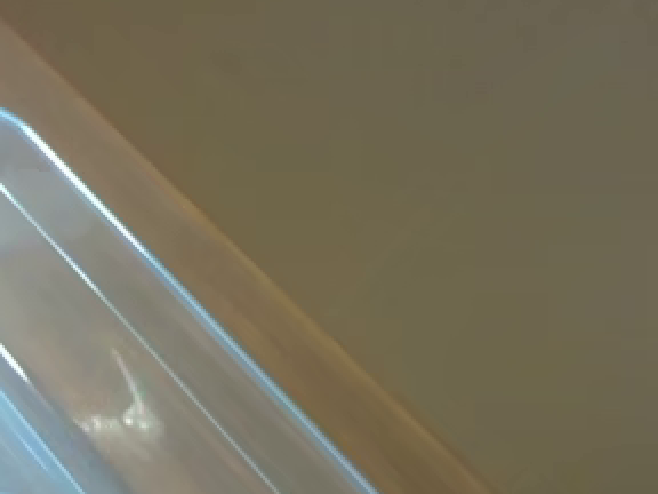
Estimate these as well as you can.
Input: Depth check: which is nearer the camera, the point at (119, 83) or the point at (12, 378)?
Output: The point at (12, 378)
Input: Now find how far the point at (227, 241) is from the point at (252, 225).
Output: 0.03 meters
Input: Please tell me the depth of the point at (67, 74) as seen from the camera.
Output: 0.77 meters
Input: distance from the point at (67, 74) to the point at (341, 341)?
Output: 0.40 meters
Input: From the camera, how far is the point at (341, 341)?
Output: 0.67 meters
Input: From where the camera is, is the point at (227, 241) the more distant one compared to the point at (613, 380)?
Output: Yes
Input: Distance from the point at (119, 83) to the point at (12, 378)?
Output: 0.44 meters
